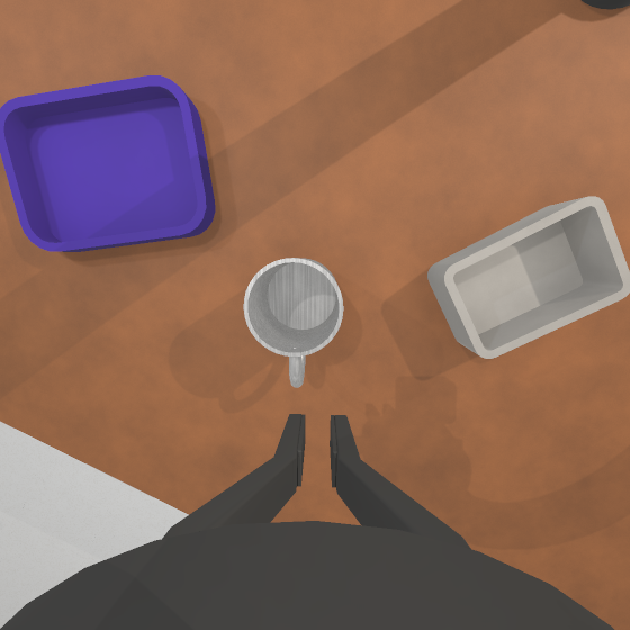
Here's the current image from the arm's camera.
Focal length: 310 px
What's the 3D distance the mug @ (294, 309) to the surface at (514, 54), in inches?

11.1

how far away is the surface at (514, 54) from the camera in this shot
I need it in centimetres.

25.3

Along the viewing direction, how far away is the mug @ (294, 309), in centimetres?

29.4

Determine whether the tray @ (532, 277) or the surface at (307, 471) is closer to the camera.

tray @ (532, 277)

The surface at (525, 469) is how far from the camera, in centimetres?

32.0

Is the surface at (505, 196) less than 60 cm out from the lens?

Yep

